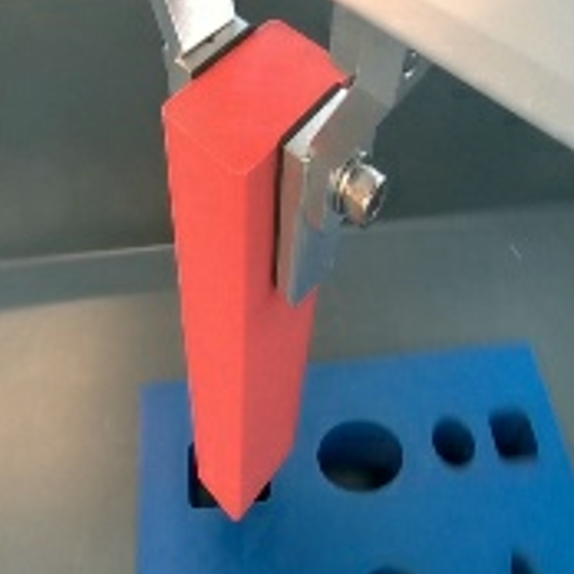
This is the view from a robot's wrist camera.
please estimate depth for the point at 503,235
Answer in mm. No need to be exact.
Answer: 419 mm
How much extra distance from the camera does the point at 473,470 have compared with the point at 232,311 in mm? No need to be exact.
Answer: 138 mm
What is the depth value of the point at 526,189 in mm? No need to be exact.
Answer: 422 mm
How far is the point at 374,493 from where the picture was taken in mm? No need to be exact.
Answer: 268 mm
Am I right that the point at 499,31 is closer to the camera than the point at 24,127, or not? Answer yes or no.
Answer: yes
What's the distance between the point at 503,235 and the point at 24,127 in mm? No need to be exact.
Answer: 356 mm
